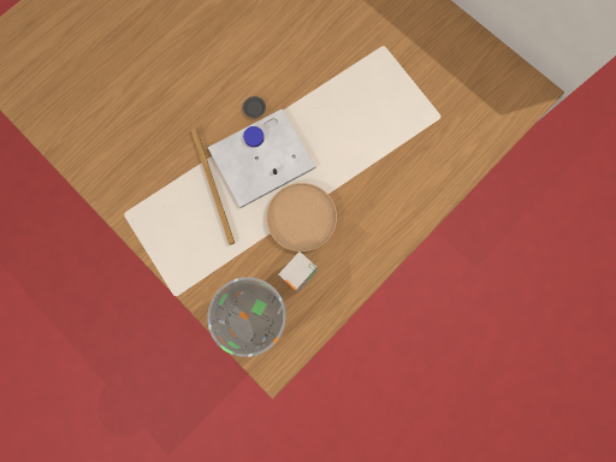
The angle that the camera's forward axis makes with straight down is 10°.
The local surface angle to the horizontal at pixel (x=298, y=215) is 0°.
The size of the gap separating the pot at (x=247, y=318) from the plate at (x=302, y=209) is 0.086 metres.
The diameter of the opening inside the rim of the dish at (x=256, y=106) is 0.043 metres.
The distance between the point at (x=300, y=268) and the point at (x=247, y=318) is 0.173 metres.
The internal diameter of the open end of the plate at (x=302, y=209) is 0.141 metres.
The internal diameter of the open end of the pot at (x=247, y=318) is 0.128 metres.
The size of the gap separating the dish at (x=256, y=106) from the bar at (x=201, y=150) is 0.109 metres.
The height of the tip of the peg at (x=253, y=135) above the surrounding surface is 0.011 metres.
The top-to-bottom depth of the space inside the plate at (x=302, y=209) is 0.013 metres.
